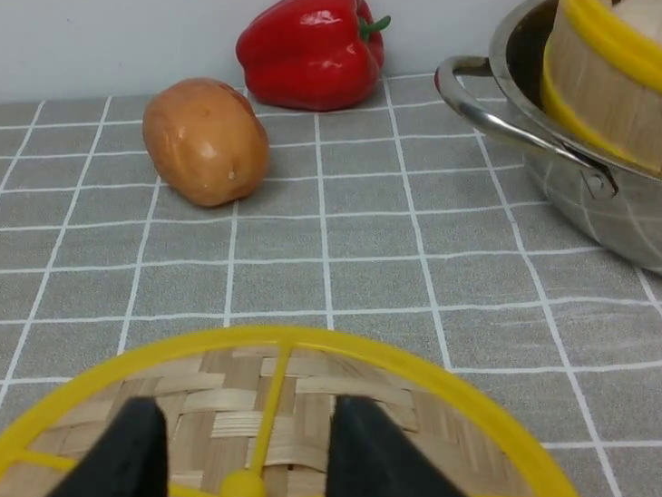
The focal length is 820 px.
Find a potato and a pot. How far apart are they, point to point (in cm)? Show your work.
Potato: pixel (206, 141), depth ≈ 38.3 cm
Pot: pixel (644, 225), depth ≈ 31.8 cm
Gap in the image plane ≈ 17.6 cm
Depth gap = 38.3 - 31.8 = 6.5 cm
Distance = sqrt(gap in the image plane^2 + depth gap^2) = sqrt(17.6^2 + 6.5^2) = 18.8 cm
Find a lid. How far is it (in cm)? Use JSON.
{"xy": [227, 388], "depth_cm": 30.0}
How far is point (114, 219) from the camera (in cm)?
41.5
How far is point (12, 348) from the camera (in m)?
0.343
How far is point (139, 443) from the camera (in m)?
0.098
